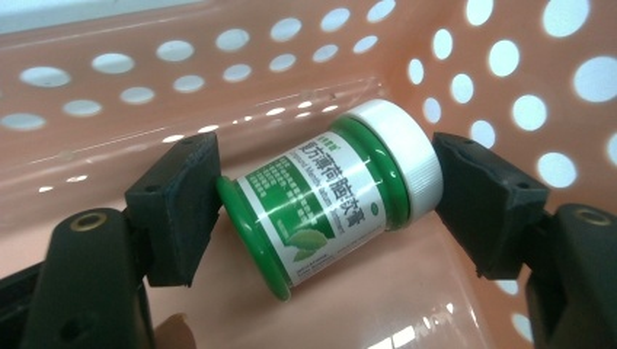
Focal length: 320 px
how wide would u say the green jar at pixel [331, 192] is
1.2 inches
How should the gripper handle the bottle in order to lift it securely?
It should close its fingers gently but firmly on the bottle and lift it slowly, without twisting the cap.
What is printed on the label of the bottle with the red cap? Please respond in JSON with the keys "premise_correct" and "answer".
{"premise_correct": false, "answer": "The bottle's cap is white, not red; its label bears Chinese characters, smaller text and a picture of green leaves."}
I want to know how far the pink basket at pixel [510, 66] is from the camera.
3.1 inches
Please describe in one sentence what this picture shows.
A black two-fingered gripper is positioned around a green bottle with a white cap and a printed label, inside a pinkish-orange plastic basket with round holes in its walls.
